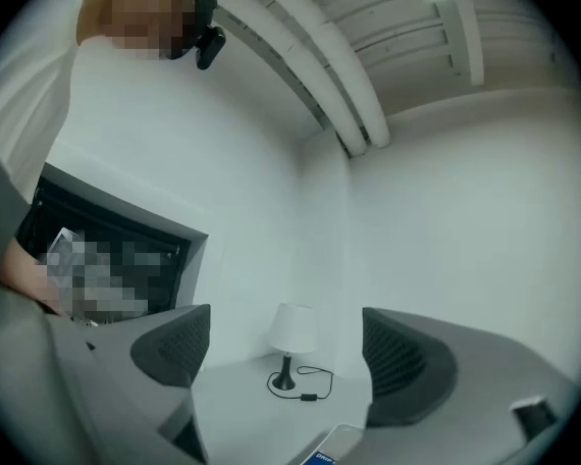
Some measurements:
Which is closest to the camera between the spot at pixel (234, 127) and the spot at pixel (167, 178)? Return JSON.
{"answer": "spot at pixel (167, 178)"}
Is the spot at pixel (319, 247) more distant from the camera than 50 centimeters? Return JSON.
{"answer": true}
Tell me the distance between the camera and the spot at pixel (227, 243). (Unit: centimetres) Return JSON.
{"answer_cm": 72.6}
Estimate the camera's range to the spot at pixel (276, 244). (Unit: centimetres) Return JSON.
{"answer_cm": 99.3}
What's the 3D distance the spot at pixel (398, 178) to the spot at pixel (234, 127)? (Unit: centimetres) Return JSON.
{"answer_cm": 120.8}
